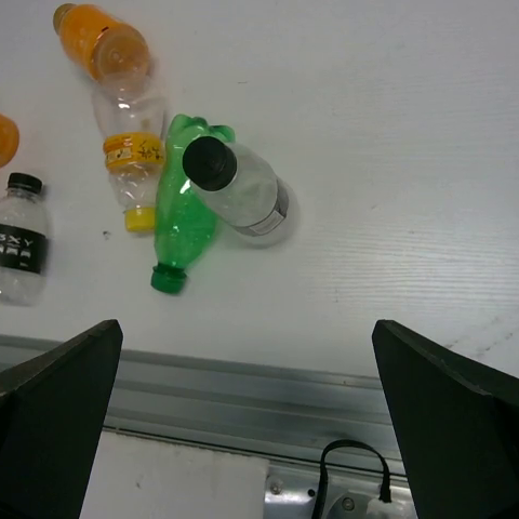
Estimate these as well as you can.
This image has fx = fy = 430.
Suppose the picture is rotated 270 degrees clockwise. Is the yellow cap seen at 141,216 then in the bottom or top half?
Bottom
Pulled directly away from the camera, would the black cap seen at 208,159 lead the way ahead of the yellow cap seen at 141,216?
No
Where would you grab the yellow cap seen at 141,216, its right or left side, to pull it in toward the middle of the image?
Right
